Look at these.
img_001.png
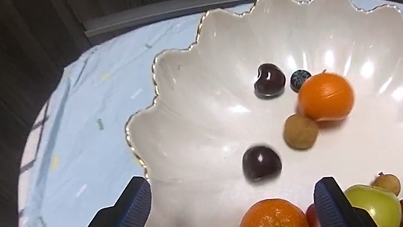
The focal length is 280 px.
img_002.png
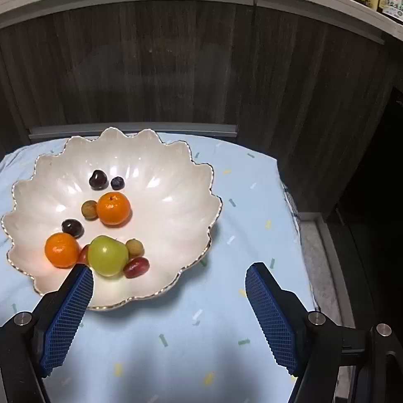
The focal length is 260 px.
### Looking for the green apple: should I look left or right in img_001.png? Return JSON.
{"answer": "right"}

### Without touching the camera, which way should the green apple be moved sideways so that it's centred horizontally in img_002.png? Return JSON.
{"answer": "right"}

